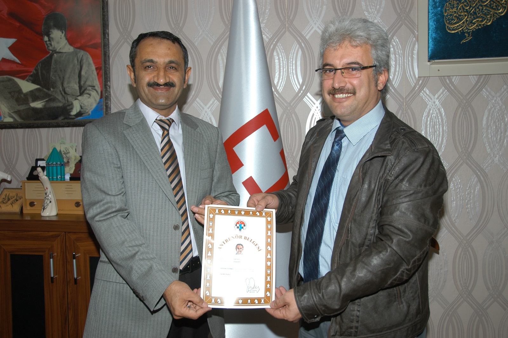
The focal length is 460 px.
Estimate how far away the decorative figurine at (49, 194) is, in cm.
213.1
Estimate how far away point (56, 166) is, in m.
2.208
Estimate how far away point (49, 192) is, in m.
2.101
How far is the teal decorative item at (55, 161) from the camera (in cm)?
225.1
